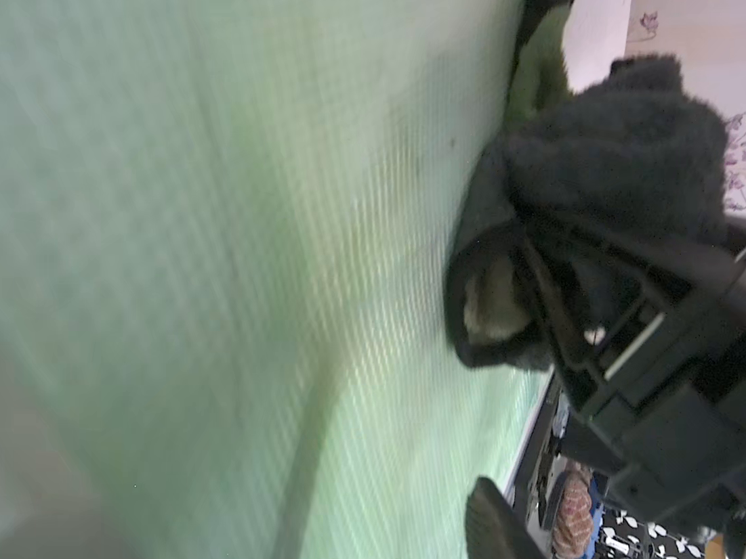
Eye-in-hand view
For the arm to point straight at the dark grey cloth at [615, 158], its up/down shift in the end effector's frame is 4.7 centimetres up.
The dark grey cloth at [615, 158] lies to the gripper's right.
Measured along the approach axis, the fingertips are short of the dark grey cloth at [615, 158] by 7.3 centimetres.
